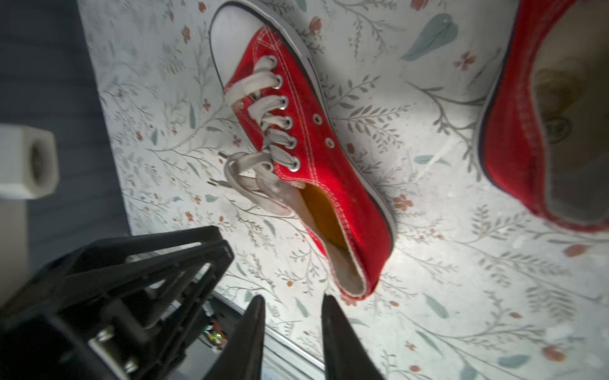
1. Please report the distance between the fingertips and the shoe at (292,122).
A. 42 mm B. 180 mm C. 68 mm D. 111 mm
D
